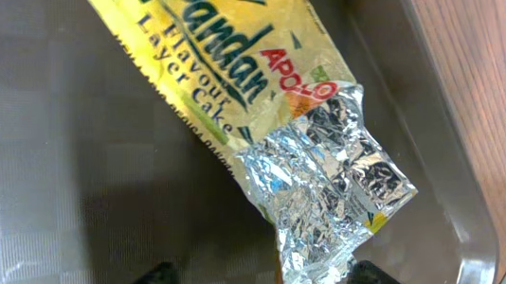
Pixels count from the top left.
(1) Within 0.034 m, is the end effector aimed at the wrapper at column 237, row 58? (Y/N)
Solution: N
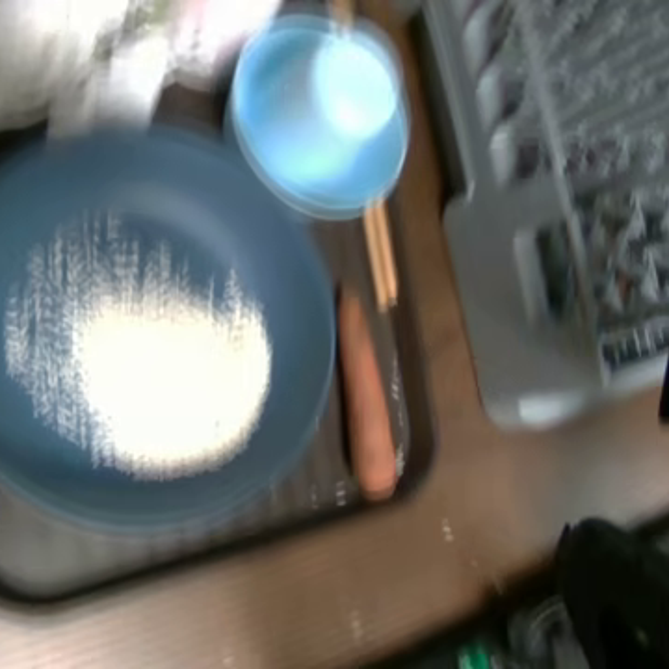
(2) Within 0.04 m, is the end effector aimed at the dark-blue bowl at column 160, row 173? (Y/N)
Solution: N
